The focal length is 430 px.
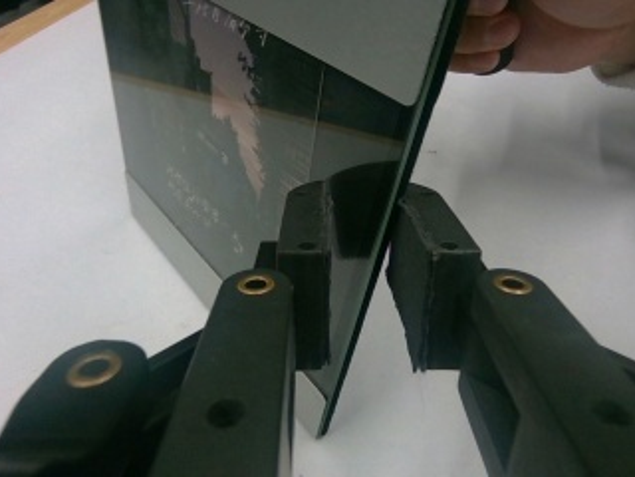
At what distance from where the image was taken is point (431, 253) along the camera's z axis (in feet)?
0.257

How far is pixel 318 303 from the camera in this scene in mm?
81

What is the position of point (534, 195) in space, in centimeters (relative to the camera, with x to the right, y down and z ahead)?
(12.3, -2.4, 23.9)

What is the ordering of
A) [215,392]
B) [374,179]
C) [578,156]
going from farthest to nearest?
[578,156] > [374,179] > [215,392]

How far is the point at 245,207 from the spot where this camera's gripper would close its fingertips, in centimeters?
5.0

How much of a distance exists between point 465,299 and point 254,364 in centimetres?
4.2

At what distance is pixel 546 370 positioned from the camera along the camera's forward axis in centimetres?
5.5

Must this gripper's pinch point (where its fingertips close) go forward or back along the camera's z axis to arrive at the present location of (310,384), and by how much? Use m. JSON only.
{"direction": "forward", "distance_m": 0.033}

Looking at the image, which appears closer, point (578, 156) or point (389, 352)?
point (389, 352)

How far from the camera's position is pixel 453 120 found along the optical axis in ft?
0.949

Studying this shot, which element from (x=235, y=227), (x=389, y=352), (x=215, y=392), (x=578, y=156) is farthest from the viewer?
(x=578, y=156)

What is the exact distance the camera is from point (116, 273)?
21.8 centimetres

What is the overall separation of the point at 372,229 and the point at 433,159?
0.602 feet

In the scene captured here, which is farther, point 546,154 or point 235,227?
point 546,154

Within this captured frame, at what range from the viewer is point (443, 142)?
0.900ft

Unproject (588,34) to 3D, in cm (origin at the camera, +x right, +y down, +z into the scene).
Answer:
(12.2, -9.2, 18.8)

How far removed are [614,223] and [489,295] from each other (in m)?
0.200

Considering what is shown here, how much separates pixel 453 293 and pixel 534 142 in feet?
0.771

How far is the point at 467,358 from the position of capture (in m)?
0.080

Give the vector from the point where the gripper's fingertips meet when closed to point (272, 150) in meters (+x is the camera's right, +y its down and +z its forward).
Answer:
(-0.021, -0.019, 0.009)

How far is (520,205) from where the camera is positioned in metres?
0.235

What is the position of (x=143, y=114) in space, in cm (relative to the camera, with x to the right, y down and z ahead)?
(-7.3, -5.2, 18.4)

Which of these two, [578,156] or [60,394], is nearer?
[60,394]

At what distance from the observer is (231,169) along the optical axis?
0.141 m

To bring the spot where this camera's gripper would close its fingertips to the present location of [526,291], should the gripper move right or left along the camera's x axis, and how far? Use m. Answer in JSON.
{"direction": "right", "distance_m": 0.027}

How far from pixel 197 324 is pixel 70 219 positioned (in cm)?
10.7

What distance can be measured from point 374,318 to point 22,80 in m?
0.341
